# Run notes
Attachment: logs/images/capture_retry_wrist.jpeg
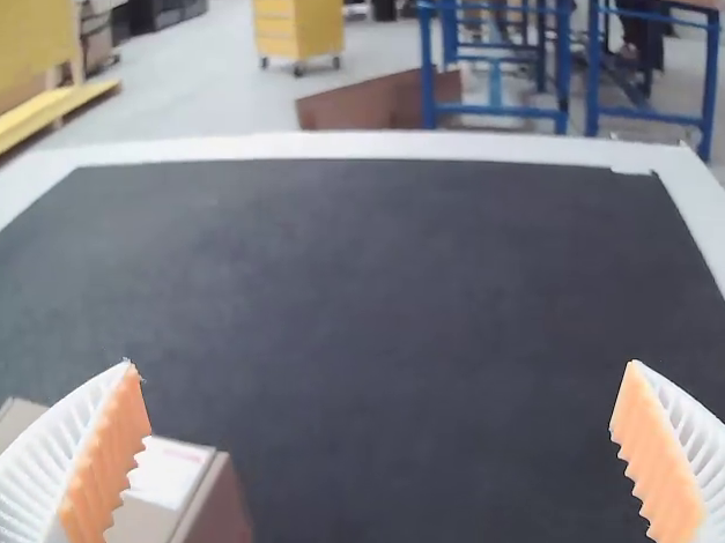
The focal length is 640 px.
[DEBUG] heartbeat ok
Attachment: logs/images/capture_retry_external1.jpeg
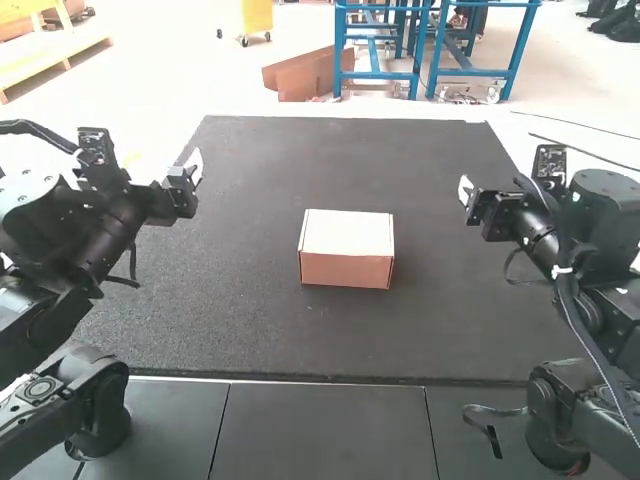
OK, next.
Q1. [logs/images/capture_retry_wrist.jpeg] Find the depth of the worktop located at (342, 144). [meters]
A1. ~1.03 metres.

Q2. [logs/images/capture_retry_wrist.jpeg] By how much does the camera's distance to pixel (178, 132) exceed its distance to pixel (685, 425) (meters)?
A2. ~3.51 metres.

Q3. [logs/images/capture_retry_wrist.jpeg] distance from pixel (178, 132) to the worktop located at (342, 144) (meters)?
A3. ~2.87 metres.

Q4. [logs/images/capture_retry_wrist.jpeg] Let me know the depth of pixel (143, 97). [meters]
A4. ~4.51 metres.

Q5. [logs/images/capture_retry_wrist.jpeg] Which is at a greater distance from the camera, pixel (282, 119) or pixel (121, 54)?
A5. Pixel (121, 54).

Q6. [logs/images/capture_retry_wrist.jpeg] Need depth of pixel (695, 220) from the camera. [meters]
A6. ~0.76 metres.

